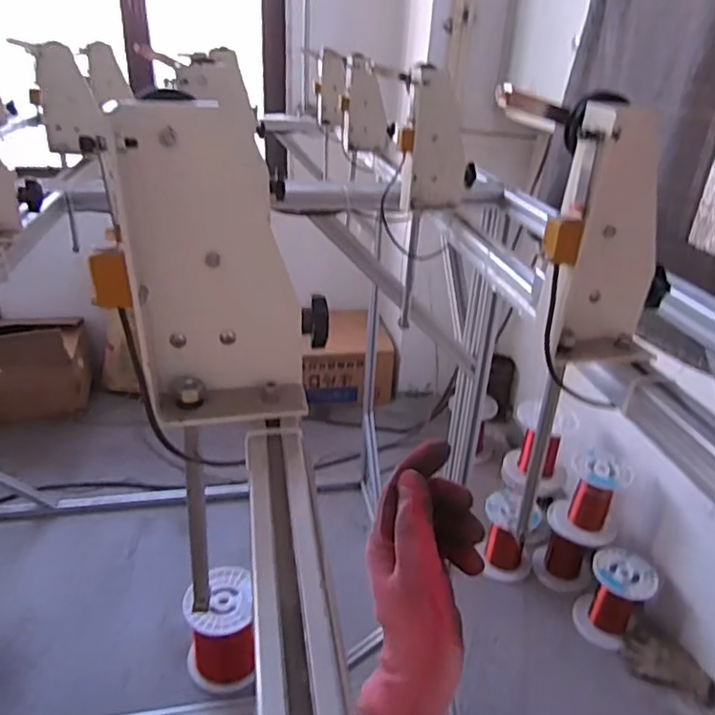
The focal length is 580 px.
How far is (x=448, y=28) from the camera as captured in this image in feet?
6.414

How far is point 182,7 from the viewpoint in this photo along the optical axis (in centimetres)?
222.0

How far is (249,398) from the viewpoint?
0.354 m

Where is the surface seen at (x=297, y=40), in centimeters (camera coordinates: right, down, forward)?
(-23.2, -123.0, 225.9)

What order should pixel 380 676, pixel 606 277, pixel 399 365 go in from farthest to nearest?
pixel 399 365, pixel 606 277, pixel 380 676

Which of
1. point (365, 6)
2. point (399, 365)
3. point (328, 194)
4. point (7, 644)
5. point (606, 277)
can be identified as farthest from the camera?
point (399, 365)

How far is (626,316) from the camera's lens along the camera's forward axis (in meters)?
0.437

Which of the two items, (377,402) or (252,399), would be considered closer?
(252,399)

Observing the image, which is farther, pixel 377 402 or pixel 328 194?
pixel 377 402

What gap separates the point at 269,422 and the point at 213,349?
0.182ft

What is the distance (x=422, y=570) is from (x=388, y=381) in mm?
2246

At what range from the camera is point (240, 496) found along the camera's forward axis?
217.5 centimetres

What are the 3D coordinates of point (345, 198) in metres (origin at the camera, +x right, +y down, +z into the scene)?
(-0.018, -0.233, 0.852)

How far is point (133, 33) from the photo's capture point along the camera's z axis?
2.234 metres

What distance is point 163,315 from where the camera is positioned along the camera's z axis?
332 mm

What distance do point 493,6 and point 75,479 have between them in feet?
7.265

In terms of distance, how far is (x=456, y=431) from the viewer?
3.679 ft

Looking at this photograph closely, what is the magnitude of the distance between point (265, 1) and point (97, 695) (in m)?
2.394

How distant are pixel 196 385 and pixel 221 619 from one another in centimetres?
128.5

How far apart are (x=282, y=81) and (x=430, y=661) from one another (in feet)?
8.045

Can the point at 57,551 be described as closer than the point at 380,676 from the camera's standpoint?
No

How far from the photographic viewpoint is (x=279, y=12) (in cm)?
229.0

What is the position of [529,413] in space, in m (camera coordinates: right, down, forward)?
(0.559, 0.182, 1.896)
